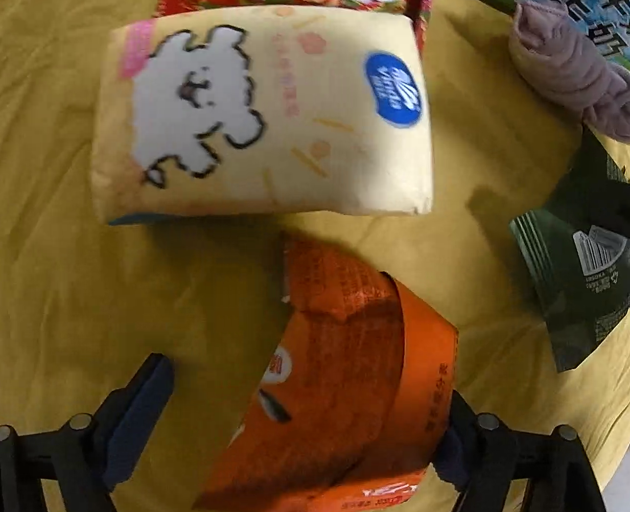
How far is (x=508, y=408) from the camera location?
0.141 meters

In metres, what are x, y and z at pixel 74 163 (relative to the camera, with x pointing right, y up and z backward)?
(-0.112, 0.045, -0.112)

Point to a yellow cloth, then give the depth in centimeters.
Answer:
(24, 228), 11.1 centimeters

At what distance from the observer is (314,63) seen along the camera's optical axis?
0.068 meters

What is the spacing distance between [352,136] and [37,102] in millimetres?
179

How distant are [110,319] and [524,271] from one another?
0.204 metres

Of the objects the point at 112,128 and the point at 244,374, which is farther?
the point at 244,374

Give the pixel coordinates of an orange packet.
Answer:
(331,381)

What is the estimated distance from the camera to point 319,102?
6.9 centimetres

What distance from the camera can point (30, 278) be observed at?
0.111 meters

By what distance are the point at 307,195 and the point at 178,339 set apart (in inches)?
3.41

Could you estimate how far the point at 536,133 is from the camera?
139mm

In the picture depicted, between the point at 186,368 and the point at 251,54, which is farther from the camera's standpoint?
the point at 186,368

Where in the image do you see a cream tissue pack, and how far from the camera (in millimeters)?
(259, 116), 68 millimeters

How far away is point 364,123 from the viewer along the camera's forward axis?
0.071 meters

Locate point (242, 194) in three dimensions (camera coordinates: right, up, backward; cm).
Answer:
(-1.7, 1.5, -7.2)

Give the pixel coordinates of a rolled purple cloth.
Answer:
(576,70)

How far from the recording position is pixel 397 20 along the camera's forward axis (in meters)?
0.070

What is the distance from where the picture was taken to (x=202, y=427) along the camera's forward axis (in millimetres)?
121

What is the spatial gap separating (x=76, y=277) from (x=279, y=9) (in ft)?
0.442
